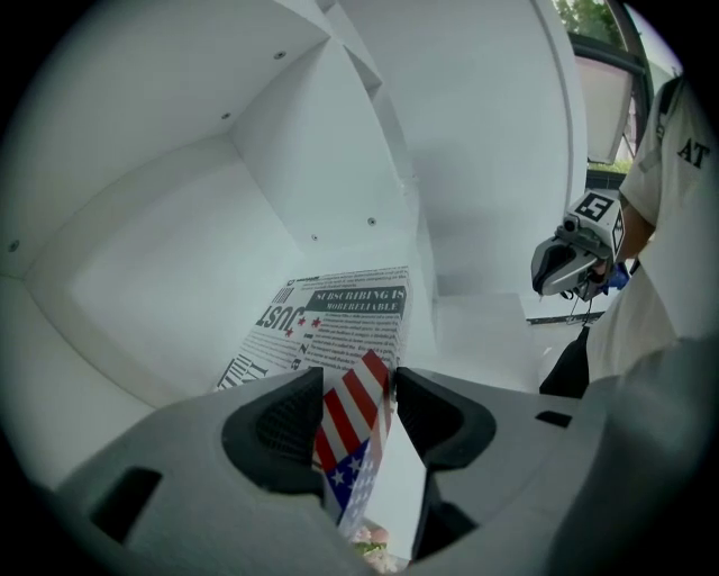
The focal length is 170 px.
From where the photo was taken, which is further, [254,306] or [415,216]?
[415,216]

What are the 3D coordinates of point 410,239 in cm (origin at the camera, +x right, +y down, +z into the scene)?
(8.4, -8.0, 26.8)

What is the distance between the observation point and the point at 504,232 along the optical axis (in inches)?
26.32

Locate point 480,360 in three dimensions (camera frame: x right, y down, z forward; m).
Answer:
(0.460, 0.281, 0.539)

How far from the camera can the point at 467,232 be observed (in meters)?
0.747

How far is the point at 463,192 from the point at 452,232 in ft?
0.671

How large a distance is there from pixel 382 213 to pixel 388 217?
0.011 meters

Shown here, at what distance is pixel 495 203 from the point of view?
0.602 m

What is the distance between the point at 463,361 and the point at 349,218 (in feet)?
2.100

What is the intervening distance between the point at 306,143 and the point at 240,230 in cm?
17.3

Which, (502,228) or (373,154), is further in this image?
(502,228)

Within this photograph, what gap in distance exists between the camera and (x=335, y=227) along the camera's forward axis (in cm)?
29.8

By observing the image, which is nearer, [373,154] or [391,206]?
[373,154]

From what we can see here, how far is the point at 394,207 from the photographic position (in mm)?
242

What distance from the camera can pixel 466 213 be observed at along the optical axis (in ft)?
2.248

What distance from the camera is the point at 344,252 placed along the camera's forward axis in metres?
0.323

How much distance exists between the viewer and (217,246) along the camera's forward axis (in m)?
0.208
